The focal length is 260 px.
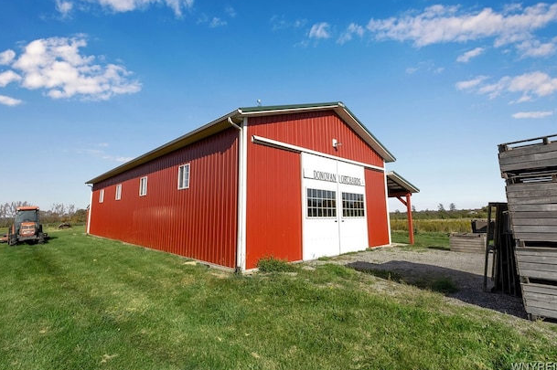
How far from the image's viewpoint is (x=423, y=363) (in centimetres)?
292

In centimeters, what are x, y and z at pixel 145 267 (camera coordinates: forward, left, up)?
(779, 395, -244)

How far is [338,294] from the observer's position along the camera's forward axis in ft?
16.8

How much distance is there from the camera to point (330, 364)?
293 centimetres

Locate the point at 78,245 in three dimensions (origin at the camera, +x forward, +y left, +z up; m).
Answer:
(13.41, 10.33, -3.10)

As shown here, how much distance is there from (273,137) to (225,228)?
3285 millimetres

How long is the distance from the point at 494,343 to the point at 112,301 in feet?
19.7

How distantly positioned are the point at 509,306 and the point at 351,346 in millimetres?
3468

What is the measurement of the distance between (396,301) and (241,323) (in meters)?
2.76

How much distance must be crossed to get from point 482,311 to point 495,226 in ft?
6.65

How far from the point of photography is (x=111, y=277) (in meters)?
6.73

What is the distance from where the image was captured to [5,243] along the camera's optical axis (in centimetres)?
1553

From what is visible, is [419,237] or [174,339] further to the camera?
[419,237]

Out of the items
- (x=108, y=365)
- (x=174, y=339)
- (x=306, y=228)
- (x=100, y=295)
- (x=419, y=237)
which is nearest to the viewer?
(x=108, y=365)

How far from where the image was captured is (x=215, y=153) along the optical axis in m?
8.70

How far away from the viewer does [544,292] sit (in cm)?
406

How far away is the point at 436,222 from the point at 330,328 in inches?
1129

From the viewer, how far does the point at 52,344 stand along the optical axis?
3.34 metres

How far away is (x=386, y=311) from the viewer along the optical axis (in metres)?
4.29

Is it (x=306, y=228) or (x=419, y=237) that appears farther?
(x=419, y=237)

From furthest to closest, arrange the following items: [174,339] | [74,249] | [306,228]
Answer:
[74,249] → [306,228] → [174,339]

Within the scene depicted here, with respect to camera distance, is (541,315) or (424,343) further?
(541,315)

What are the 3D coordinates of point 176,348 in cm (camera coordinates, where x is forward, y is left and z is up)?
(328, 128, -204)
